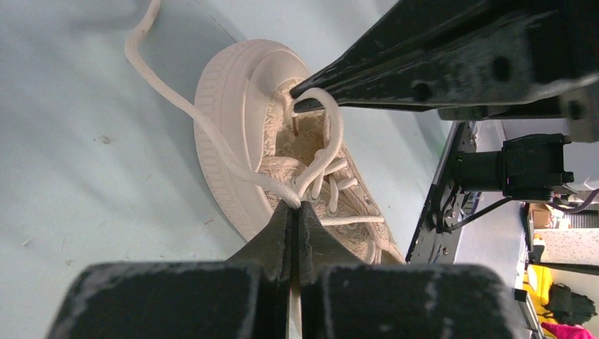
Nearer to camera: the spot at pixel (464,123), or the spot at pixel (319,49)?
the spot at pixel (319,49)
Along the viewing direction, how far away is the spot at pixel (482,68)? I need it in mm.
98 mm
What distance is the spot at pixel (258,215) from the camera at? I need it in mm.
185 mm
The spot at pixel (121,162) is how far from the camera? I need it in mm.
167 mm
